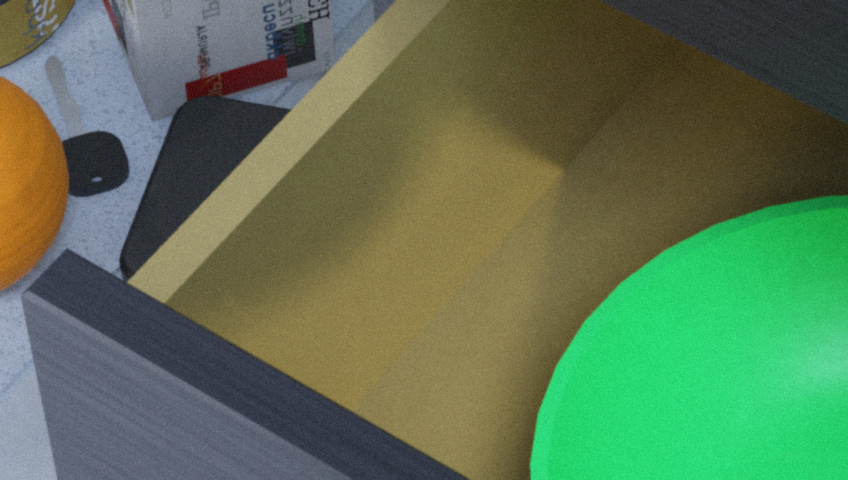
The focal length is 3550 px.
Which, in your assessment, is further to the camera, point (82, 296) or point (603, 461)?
point (603, 461)

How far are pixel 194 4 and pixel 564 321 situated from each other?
1.126 ft

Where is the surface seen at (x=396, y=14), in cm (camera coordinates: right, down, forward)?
(-0.5, -4.1, 64.0)

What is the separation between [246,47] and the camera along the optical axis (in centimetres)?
104.3

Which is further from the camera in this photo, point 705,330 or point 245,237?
point 705,330

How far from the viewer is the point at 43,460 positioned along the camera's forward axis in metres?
0.983

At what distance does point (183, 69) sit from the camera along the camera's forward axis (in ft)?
3.414

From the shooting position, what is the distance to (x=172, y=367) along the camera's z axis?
567 millimetres

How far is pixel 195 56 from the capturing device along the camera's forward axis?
40.87 inches

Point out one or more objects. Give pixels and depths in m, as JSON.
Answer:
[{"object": "key", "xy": [86, 146], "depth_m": 1.045}]

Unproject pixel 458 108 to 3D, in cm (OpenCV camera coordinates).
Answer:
(0.6, -2.5, 66.7)

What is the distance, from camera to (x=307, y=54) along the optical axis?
1.055m

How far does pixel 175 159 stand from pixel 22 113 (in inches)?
2.47

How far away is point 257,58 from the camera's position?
104.8cm

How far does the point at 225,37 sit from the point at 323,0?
0.031 m

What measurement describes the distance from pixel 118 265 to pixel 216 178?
0.038m

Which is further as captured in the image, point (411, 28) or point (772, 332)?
point (772, 332)

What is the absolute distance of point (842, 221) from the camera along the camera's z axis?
679 mm
